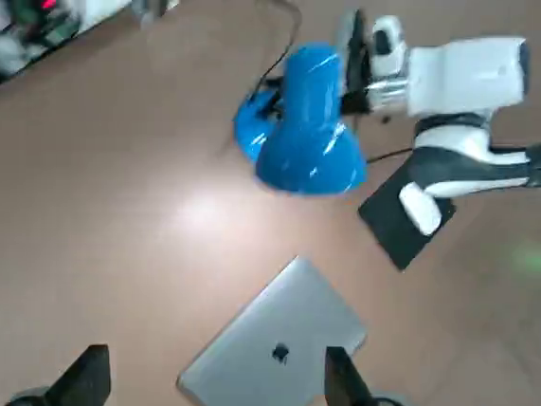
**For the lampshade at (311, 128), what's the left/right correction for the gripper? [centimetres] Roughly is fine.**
It comes to 7 cm to the right.

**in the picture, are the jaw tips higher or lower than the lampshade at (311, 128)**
The jaw tips are lower in the picture.

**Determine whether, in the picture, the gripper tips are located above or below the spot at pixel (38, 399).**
The gripper tips appear above the spot at pixel (38, 399) in the picture.

